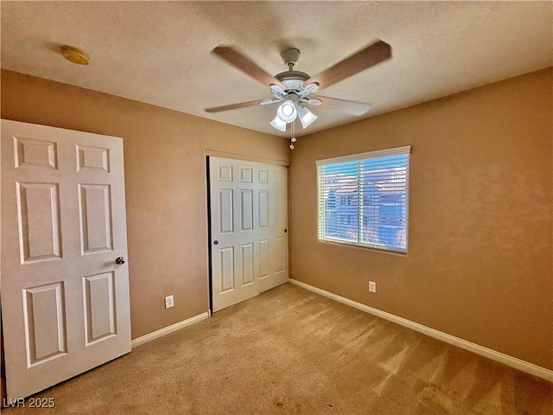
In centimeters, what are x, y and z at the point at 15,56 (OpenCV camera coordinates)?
(-172, -99, 154)

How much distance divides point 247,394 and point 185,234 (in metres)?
1.63

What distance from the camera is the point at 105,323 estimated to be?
2.02 meters

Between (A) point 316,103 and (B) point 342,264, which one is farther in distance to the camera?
(B) point 342,264

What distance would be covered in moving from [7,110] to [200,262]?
202 centimetres

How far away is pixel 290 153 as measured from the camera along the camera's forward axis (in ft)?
12.4

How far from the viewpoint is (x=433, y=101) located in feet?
7.53

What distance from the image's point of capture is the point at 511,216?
1.92m

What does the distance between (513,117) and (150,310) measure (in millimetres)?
3699

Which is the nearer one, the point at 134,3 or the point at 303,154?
the point at 134,3

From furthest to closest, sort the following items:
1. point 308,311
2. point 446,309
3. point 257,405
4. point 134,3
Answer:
point 308,311 → point 446,309 → point 257,405 → point 134,3

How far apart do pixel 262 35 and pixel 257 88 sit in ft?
2.16

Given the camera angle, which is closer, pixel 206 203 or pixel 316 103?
pixel 316 103

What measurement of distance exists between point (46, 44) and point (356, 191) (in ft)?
9.82

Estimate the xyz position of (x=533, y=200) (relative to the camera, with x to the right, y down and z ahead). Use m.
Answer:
(2.02, -0.06, 1.83)

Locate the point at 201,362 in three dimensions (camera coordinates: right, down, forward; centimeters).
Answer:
(-65, 135, 204)

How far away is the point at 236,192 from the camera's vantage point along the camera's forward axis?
309cm

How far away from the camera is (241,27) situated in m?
1.31

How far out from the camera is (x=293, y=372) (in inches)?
75.0

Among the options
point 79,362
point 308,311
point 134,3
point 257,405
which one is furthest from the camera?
point 308,311

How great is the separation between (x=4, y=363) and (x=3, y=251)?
2.57 feet

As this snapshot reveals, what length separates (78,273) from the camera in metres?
1.87

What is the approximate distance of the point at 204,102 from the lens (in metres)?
2.31
